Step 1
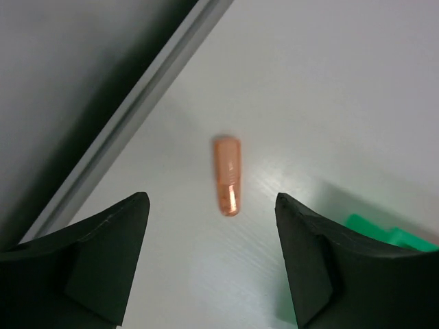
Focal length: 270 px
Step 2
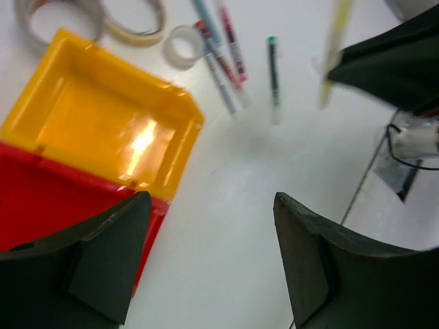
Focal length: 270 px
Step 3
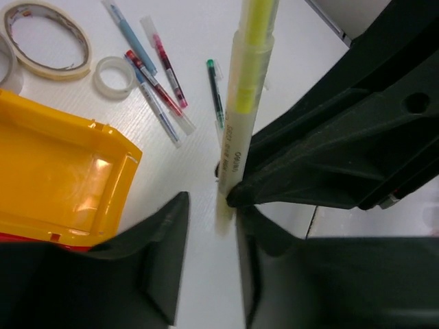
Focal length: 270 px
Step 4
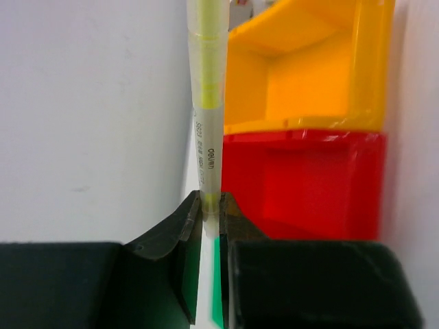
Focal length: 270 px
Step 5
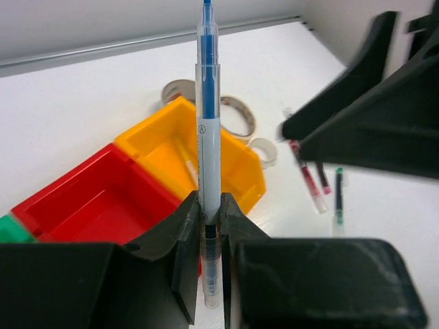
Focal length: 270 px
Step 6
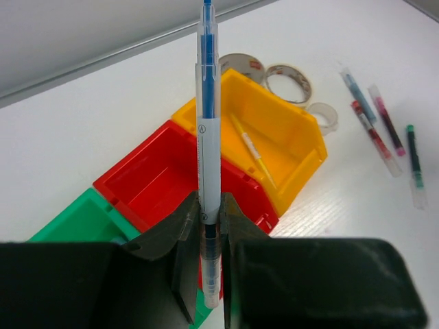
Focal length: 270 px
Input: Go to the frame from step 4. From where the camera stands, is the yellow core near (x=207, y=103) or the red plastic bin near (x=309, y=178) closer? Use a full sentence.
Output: Comparing the yellow core near (x=207, y=103) with the red plastic bin near (x=309, y=178), the nearer to the camera is the yellow core.
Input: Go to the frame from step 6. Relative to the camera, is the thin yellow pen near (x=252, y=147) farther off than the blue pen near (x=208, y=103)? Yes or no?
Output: Yes.
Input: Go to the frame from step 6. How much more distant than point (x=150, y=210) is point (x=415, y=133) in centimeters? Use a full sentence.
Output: The distance from the camera to point (x=415, y=133) minus the distance to point (x=150, y=210) comes out to 7.7 cm.
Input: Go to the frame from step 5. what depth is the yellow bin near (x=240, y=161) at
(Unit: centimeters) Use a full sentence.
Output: The photo places the yellow bin near (x=240, y=161) at a depth of 36.8 cm.
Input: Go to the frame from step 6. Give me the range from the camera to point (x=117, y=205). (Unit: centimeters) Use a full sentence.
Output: Point (x=117, y=205) is at a depth of 27.6 cm.
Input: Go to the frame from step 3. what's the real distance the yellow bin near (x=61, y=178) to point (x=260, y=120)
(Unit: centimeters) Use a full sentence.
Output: Taking depth into account, the yellow bin near (x=61, y=178) and point (x=260, y=120) are 31.0 cm apart.
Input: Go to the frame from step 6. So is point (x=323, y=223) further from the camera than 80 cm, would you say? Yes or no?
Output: No.
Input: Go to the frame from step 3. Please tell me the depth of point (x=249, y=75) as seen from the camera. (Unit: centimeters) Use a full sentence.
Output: Point (x=249, y=75) has a depth from the camera of 7.2 cm.
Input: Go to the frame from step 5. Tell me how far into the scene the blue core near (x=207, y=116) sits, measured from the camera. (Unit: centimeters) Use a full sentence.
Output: The camera's distance to the blue core near (x=207, y=116) comes out to 10.8 cm.
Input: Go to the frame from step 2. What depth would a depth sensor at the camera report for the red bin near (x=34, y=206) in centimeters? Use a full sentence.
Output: The depth of the red bin near (x=34, y=206) is 29.8 cm.
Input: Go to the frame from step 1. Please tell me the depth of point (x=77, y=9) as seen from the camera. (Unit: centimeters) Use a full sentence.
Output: Along the camera's viewing axis, point (x=77, y=9) is 22.8 cm out.
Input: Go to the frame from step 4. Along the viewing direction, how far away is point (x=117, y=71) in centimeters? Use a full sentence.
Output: From where the picture was taken, point (x=117, y=71) is about 52.9 cm away.
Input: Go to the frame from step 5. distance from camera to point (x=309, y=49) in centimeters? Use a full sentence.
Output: The camera is separated from point (x=309, y=49) by 67.7 cm.
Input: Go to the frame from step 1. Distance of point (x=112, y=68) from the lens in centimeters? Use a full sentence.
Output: The distance from the camera to point (x=112, y=68) is 30.1 cm.
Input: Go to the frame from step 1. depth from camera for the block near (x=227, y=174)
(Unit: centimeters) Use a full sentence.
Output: The camera is separated from the block near (x=227, y=174) by 28.7 cm.
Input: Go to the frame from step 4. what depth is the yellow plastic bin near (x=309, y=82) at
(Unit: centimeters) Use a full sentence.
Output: The camera sees the yellow plastic bin near (x=309, y=82) at a depth of 30.5 cm.
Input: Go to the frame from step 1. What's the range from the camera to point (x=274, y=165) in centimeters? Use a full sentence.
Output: Relative to the camera, point (x=274, y=165) sits at a depth of 29.7 cm.
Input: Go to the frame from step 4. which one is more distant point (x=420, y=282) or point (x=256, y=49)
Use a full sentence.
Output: From the camera's viewpoint, the farther of point (x=420, y=282) and point (x=256, y=49) is point (x=256, y=49).
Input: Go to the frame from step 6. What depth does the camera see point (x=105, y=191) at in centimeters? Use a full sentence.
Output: The camera's distance to point (x=105, y=191) comes out to 28.2 cm.
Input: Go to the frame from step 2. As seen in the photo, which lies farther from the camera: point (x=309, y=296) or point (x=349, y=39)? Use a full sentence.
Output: Given point (x=309, y=296) and point (x=349, y=39), the farther one from the lens is point (x=349, y=39).
